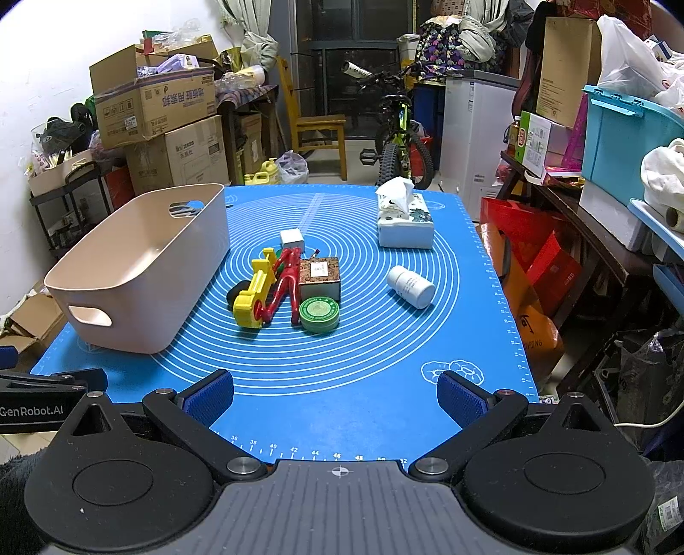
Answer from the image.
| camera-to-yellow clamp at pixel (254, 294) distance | 36.7 cm. |
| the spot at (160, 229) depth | 53.1 cm. |
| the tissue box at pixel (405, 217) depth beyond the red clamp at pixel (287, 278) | 7.0 cm. |
